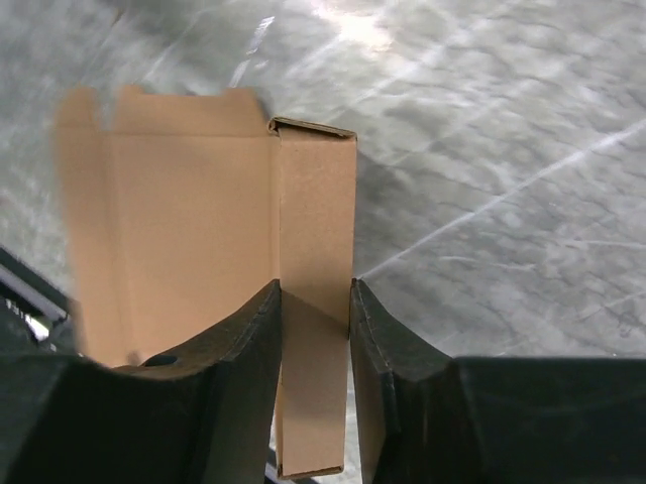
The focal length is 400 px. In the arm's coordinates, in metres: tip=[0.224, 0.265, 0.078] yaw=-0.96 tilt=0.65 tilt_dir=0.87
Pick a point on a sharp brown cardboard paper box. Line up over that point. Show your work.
Sharp brown cardboard paper box: pixel (196, 204)
Going straight down, the gripper lands at: (316, 289)
Gap right in the picture: about -0.078 m
Gap up in the picture: about 0.021 m
Picture right, in the arm's axes = (cos(yaw), sin(yaw)) = (cos(-0.96), sin(-0.96)) = (0.574, -0.819)
Picture up, in the arm's axes = (-sin(yaw), cos(yaw)) = (0.819, 0.574)
Move = gap right * picture right + gap up * picture up = -0.078 * (0.574, -0.819) + 0.021 * (0.819, 0.574) = (-0.028, 0.076) m
Goal = tip + move = (0.224, 0.265) + (-0.028, 0.076) = (0.196, 0.341) m
Distance to move = sqrt((-0.028)^2 + 0.076^2) = 0.081 m
Lined up to begin with (within 0.02 m)? 0.081 >= 0.02, so no
